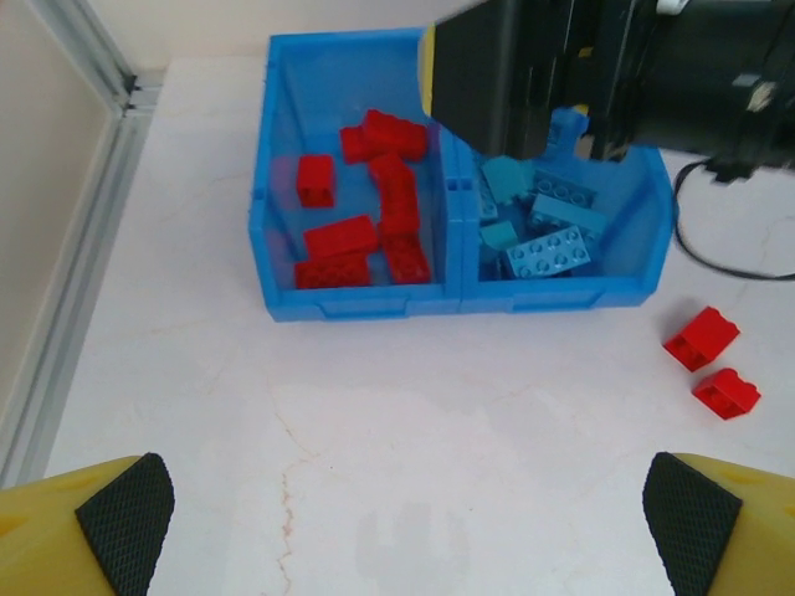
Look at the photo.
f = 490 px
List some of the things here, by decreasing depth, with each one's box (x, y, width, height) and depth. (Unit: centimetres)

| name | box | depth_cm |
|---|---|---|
| red toy brick | [340, 127, 39, 37] | 48.2 |
| red toy brick | [361, 109, 66, 52] | 47.3 |
| blue plastic bin | [250, 30, 213, 290] | 46.2 |
| red toy brick | [368, 153, 52, 82] | 46.0 |
| blue toy brick | [533, 169, 63, 40] | 45.5 |
| red toy brick | [297, 155, 38, 54] | 45.4 |
| blue toy brick | [479, 195, 20, 29] | 44.5 |
| red toy brick | [304, 215, 75, 46] | 44.0 |
| blue toy brick | [528, 194, 79, 49] | 43.2 |
| red toy brick | [294, 253, 77, 36] | 42.7 |
| blue toy brick | [481, 221, 38, 30] | 42.2 |
| red toy brick | [383, 235, 48, 49] | 42.0 |
| blue toy brick | [506, 226, 84, 53] | 39.8 |
| red toy brick | [663, 307, 77, 64] | 38.4 |
| blue plastic bin | [455, 111, 218, 202] | 38.0 |
| red toy brick | [692, 368, 68, 52] | 36.5 |

